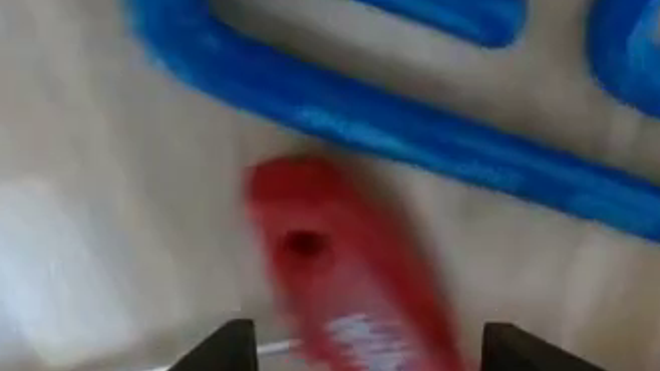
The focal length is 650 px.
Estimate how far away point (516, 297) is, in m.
0.131
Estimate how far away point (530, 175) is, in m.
0.097
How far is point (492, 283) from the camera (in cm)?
12.8
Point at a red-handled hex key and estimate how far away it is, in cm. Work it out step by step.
Pixel: (354, 311)
Edge pixels: (292, 327), (430, 267)
Apparent span = sqrt((430 - 292)^2 + (327 - 267)^2) = 150 px
True span: about 2.8 cm
Distance from the camera = focal length * true span / apparent span = 650 * 2.8 / 150 = 12.1 cm
